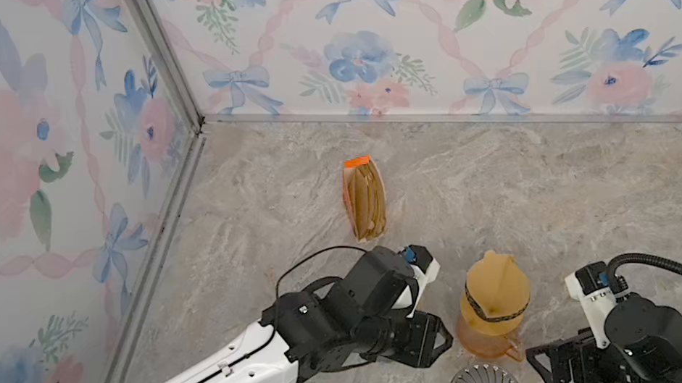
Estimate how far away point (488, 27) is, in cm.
111.2
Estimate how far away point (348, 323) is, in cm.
58.8
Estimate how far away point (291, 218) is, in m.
1.070
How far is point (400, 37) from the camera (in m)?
1.128
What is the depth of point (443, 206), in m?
1.091
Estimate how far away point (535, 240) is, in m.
1.049
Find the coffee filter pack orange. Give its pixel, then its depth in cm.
(362, 187), 101.6 cm
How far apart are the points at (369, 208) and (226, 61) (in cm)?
47.2
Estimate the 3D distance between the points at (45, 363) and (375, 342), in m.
0.515
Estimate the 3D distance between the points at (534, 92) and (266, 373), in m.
0.923
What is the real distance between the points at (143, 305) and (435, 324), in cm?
59.1
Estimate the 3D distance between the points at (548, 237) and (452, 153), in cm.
28.0
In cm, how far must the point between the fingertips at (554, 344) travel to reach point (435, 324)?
16.1
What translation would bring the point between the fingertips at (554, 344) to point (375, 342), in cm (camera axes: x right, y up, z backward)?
-22.8, 2.6, 7.9
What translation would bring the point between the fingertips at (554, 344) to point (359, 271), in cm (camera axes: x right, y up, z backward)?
-24.3, 11.7, 11.8
